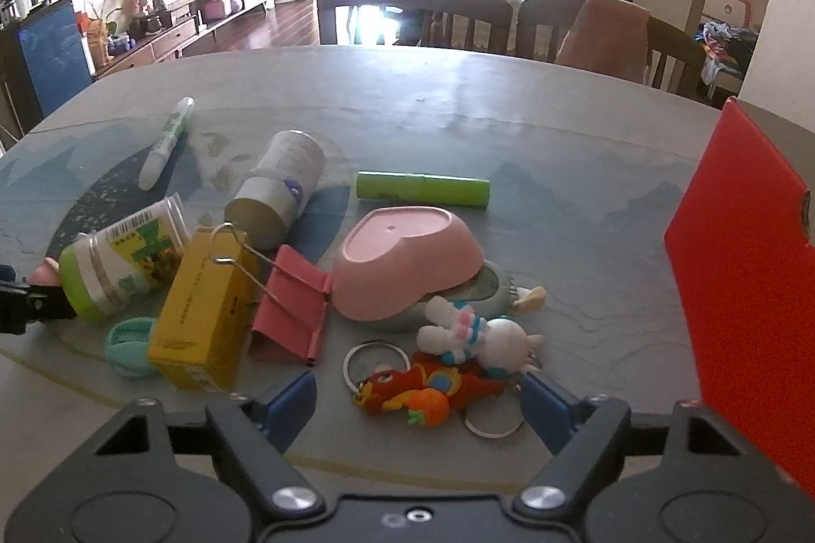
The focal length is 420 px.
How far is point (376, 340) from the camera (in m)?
0.18
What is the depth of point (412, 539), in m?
0.05
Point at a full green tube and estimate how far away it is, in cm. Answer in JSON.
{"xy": [423, 189], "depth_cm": 23.9}
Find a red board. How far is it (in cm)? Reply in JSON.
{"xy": [769, 322], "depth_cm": 12.3}
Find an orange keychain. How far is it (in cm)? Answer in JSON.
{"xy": [423, 388], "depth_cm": 15.6}
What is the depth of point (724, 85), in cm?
222.4
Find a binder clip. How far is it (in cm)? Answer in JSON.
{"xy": [291, 302], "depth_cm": 17.6}
